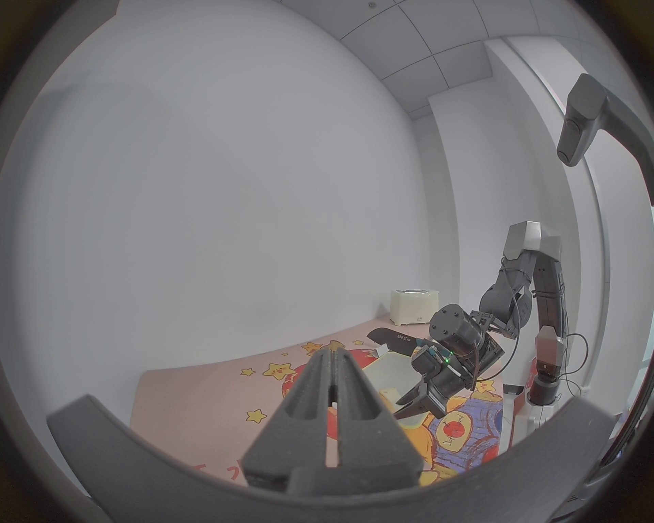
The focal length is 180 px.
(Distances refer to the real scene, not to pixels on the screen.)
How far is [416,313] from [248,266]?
2.452ft

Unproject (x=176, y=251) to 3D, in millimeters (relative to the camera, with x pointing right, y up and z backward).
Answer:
(-375, 24, -359)

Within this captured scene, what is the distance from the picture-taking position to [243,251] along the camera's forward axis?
48.0cm

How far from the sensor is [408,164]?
1.395 metres

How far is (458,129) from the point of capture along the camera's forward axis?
123.1 centimetres

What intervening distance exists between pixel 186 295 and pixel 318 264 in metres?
0.445

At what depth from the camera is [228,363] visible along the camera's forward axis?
1.338 ft

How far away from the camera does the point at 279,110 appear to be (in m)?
0.553

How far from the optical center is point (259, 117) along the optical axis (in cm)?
50.1

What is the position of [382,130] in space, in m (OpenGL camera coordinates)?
(0.422, 0.992, -1.121)

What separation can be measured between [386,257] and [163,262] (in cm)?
100.5

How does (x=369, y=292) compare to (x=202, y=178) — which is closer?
(x=202, y=178)

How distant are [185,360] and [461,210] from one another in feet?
6.342

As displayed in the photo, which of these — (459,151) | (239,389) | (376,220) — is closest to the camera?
(239,389)

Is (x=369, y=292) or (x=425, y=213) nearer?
(x=369, y=292)

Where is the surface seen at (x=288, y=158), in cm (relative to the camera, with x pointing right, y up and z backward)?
(-14.1, 37.3, -58.4)

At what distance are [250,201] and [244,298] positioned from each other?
288 millimetres

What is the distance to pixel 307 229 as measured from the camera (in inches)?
24.97

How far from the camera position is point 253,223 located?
1.643 feet

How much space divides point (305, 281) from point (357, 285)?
0.291 metres

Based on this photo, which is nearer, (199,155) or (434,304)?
(199,155)

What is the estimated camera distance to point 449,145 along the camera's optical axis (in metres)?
1.325

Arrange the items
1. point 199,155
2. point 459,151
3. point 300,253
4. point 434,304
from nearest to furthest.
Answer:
point 199,155 → point 300,253 → point 434,304 → point 459,151
